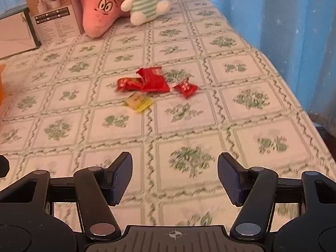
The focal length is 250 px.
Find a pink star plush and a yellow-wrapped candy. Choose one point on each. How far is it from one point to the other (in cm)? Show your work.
Pink star plush: pixel (96, 4), depth: about 60.3 cm
Yellow-wrapped candy: pixel (138, 102), depth: about 37.4 cm
Difference across the image: about 29.4 cm
Depth difference = 60.3 - 37.4 = 22.9 cm
Straight-line distance = sqrt(difference across the image^2 + depth difference^2) = sqrt(29.4^2 + 22.9^2) = 37.3 cm
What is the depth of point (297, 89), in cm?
103.1
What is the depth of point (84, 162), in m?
0.308
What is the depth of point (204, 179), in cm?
26.9
